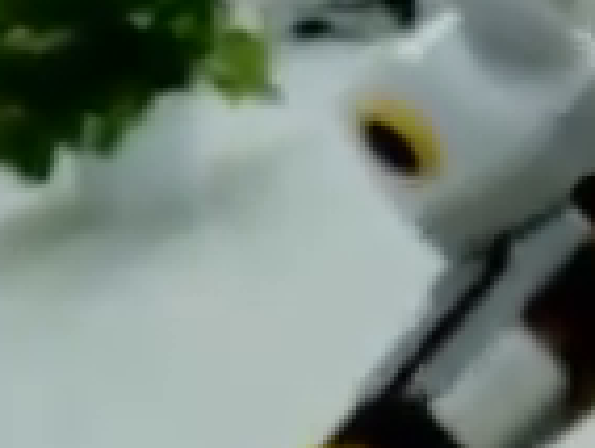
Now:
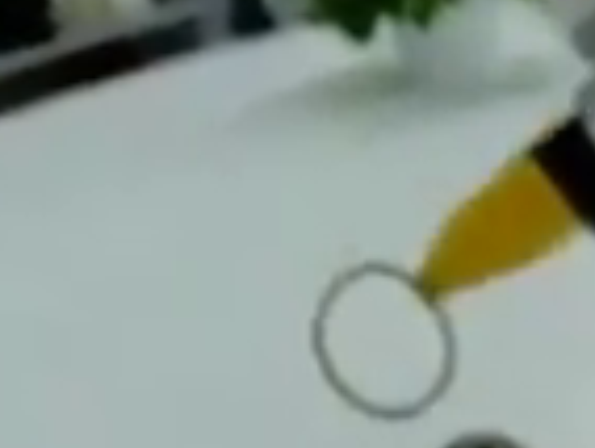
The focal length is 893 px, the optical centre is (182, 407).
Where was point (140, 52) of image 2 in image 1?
out of view
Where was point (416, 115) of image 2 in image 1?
[110, 256]
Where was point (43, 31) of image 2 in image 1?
out of view
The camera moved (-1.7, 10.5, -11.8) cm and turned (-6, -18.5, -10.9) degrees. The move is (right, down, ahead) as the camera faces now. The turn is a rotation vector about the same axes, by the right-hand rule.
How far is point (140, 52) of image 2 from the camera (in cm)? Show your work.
Match in image 1: out of view, so can't triangulate
Estimated depth ~ 297.7 cm
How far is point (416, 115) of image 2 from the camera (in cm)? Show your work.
Match in image 1: (110, 256)
Lens distortion: too large to triangulate
Estimated depth ~ 90.1 cm
